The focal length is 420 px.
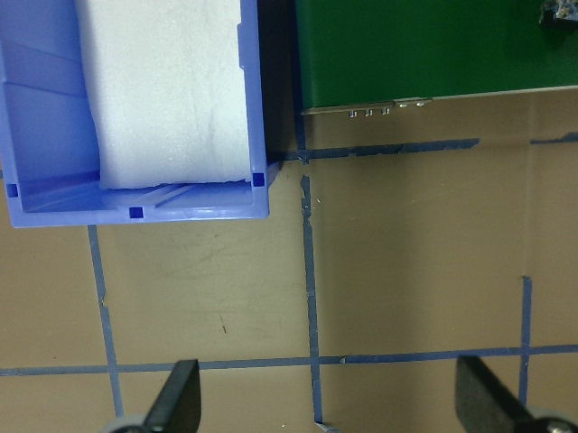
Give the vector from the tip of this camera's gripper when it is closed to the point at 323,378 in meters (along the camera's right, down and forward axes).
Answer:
(0.026, 0.132, 0.334)

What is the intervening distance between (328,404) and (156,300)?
0.237 metres

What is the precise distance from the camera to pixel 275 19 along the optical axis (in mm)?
418

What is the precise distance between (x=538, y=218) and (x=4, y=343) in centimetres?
62.9

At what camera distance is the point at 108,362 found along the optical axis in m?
0.500

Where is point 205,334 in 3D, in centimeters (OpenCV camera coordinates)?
(-10.0, 13.5, 48.8)

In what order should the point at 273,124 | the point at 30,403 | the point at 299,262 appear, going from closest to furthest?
the point at 273,124 < the point at 299,262 < the point at 30,403

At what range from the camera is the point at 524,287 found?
0.465 m

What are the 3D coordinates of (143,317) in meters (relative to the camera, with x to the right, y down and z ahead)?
(-0.172, 0.115, 0.487)

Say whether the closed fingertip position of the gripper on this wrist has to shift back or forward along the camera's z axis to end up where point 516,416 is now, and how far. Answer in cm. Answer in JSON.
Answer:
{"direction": "back", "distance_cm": 5.1}

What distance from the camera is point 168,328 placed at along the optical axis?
1.604 ft

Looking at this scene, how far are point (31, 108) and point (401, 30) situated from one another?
0.308 metres

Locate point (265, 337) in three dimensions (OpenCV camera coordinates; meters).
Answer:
(-0.031, 0.139, 0.487)

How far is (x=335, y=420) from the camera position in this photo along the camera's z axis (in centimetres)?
50.4

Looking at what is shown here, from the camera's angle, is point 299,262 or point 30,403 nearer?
point 299,262

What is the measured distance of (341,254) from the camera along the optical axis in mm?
465

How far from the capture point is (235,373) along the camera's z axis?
0.497 m

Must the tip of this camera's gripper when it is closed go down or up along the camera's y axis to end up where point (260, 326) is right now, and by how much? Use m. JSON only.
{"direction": "down", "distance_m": 0.067}

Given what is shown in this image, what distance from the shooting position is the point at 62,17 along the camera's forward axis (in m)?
0.378

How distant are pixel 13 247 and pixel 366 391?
44.1 cm

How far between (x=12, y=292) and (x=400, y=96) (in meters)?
0.478

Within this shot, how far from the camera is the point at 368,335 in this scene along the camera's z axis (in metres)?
0.482

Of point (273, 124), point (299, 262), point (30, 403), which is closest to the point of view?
point (273, 124)

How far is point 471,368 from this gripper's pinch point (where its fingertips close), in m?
0.054

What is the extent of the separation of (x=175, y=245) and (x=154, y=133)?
12.8cm

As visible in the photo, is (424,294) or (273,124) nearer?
(273,124)

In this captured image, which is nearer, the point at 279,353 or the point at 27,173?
the point at 27,173
